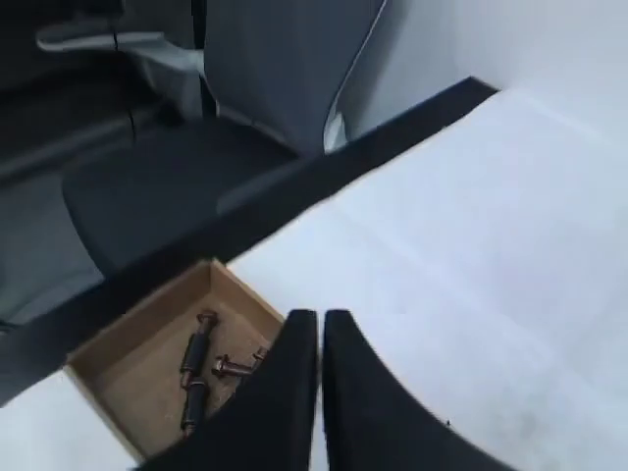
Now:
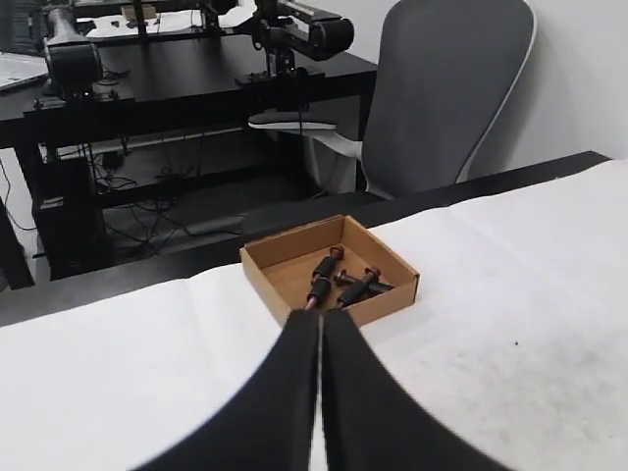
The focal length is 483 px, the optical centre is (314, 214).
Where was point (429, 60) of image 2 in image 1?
out of view
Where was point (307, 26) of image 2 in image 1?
out of view
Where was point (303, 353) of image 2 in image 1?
on the gripper
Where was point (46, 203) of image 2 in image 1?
out of view
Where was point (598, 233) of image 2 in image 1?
[500, 213]
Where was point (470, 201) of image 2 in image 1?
[357, 183]
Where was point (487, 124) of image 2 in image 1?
[358, 50]
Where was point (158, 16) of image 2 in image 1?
out of view
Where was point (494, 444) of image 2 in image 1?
out of view
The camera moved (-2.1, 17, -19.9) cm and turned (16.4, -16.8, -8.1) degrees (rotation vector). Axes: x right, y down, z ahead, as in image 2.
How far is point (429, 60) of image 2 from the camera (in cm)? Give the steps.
In image 1: out of view, so can't triangulate
Depth by eye: about 112.5 cm
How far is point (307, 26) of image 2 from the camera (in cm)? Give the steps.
In image 1: out of view, so can't triangulate
Depth by eye: about 121.5 cm
